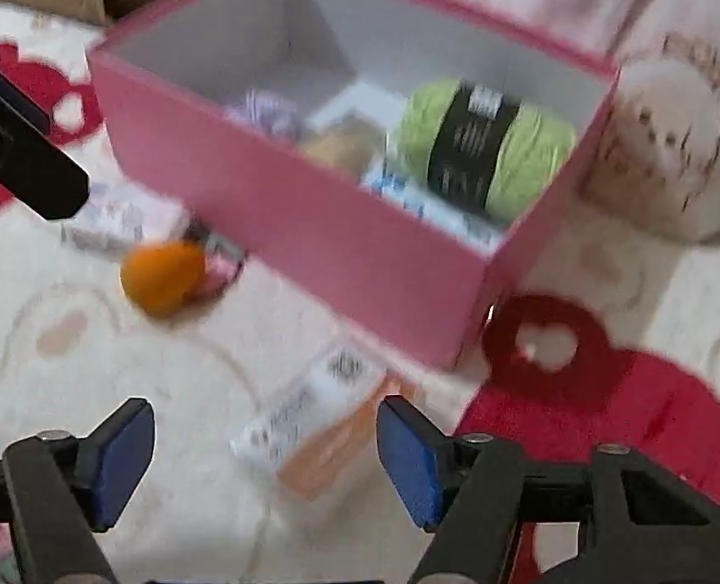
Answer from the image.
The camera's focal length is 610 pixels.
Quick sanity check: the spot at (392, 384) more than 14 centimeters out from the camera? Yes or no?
Yes
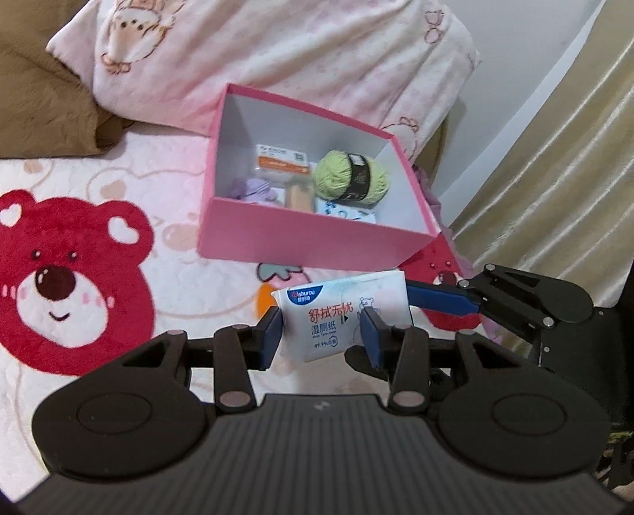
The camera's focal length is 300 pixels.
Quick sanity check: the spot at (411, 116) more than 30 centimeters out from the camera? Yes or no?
Yes
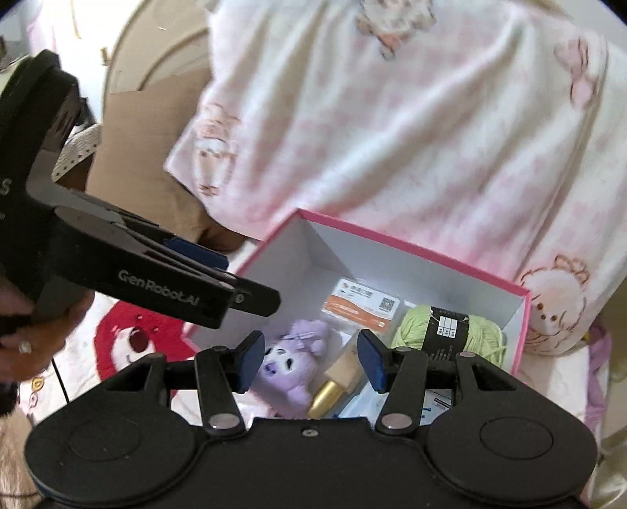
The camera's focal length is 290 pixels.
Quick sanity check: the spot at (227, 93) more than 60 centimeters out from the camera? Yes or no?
No
